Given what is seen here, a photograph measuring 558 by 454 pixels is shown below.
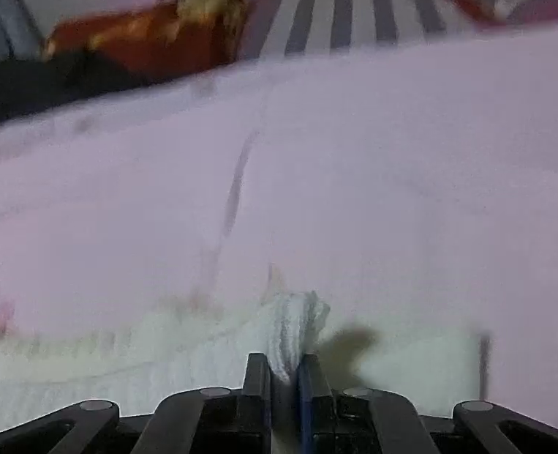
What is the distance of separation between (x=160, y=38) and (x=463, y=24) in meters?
0.647

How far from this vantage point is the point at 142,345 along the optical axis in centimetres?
22.1

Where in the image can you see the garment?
(24,389)

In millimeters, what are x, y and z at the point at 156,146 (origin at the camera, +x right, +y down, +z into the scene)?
(-82, -54, 359)

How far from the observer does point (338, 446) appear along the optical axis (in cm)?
9.3

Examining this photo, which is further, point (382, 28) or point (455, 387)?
point (382, 28)

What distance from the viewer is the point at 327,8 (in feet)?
4.339

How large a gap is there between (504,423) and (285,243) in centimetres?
18.2

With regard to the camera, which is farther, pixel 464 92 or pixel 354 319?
pixel 464 92

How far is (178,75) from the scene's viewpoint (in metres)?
1.048

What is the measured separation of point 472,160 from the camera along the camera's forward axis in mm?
270

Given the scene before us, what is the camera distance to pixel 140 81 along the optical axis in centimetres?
103.1

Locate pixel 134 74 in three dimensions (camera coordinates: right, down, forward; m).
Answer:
(-0.290, -0.307, 1.044)

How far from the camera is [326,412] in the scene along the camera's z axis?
0.098 metres

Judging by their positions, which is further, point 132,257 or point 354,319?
point 132,257

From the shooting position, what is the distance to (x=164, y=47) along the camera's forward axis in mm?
1076

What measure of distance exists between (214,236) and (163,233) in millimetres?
31

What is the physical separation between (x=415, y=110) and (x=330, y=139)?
0.055m
